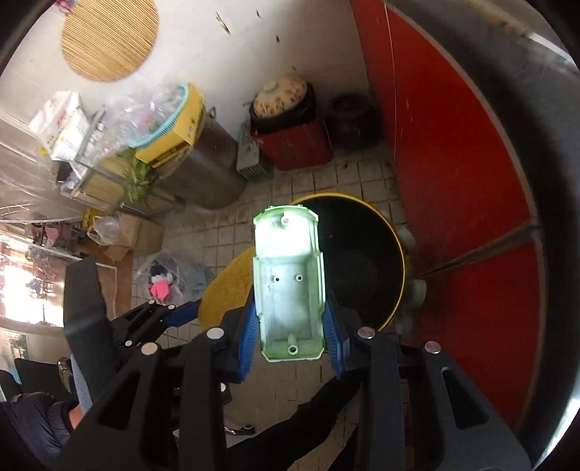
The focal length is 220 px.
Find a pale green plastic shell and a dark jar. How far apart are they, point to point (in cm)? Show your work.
Pale green plastic shell: pixel (288, 283), depth ≈ 11.0 cm
Dark jar: pixel (353, 120), depth ≈ 73.6 cm
Gap across the image ≈ 52.4 cm
Depth gap = 73.6 - 11.0 = 62.6 cm
Distance = √(gap across the image² + depth gap²) = √(52.4² + 62.6²) = 81.6 cm
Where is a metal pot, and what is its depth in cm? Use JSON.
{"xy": [203, 174], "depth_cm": 85.5}
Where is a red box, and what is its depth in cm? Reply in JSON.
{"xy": [297, 145], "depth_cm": 82.7}
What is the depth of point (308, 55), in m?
0.638
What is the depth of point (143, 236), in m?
1.138
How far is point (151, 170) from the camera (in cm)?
76.4
